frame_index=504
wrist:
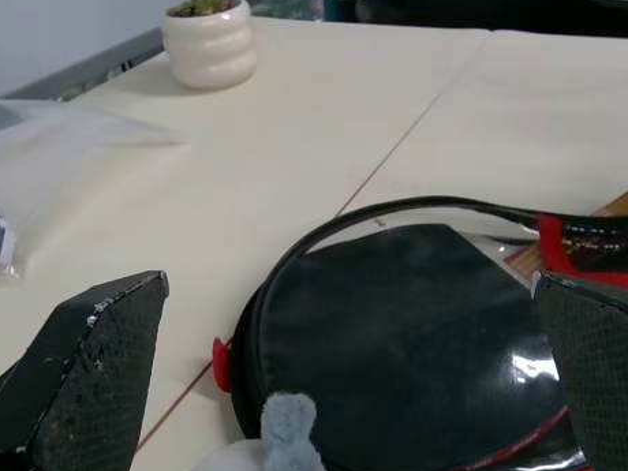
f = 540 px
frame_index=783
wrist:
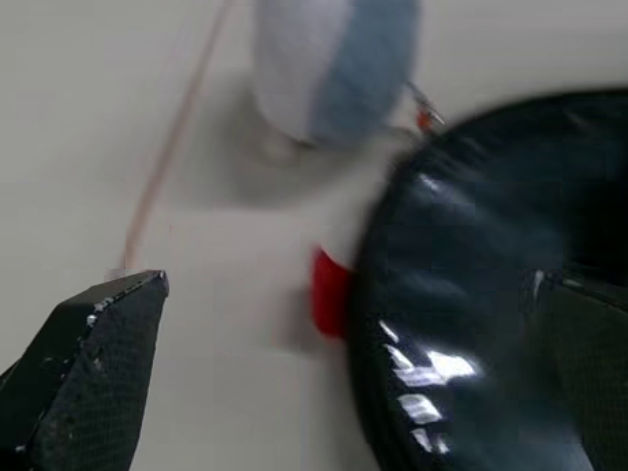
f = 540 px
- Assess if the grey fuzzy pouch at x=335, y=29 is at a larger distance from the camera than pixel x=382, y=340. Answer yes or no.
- yes
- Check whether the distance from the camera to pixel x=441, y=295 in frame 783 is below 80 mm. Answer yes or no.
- no
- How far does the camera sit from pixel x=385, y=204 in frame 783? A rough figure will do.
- around 176 mm
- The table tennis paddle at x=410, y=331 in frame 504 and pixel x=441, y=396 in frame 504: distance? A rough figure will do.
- around 39 mm
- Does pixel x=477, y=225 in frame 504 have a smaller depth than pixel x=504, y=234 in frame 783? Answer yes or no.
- no
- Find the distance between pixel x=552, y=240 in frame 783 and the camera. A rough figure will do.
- around 167 mm
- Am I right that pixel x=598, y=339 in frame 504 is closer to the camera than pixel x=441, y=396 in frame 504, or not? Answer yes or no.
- yes
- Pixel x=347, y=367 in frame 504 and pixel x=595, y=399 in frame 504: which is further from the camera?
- pixel x=347, y=367 in frame 504
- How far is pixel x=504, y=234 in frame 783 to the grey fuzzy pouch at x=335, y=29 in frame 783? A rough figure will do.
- around 83 mm
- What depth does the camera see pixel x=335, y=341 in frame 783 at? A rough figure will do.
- around 156 mm
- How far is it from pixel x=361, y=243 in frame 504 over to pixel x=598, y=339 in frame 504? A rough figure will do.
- around 235 mm
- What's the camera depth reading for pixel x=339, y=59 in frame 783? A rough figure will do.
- around 171 mm
